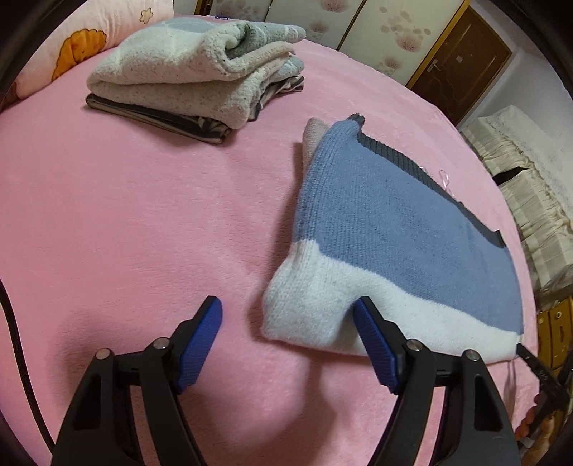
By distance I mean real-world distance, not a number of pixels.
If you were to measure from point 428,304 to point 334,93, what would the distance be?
0.395m

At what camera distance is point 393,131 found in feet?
1.094

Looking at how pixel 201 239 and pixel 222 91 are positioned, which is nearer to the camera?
pixel 201 239

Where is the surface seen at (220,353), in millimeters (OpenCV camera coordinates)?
(-33, 57, 100)

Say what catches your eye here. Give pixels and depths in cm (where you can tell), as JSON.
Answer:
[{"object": "pink blanket", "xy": [143, 214], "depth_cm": 12.4}, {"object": "pink pillow", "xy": [82, 32]}, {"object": "folded knit sweater", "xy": [394, 222], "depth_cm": 15.7}]

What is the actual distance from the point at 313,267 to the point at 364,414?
0.346 feet

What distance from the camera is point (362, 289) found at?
118mm

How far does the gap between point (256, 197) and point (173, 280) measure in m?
0.085

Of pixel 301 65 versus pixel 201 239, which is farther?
pixel 301 65

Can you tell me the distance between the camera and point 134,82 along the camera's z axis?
0.431ft

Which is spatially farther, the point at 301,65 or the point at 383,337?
the point at 301,65

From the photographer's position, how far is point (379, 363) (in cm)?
7.5

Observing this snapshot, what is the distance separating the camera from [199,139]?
0.176m

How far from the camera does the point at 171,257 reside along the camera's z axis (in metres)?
0.118

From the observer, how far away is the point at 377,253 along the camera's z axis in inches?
5.28

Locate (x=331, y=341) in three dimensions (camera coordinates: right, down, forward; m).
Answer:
(0.024, 0.052, 0.108)

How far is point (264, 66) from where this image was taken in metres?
0.159
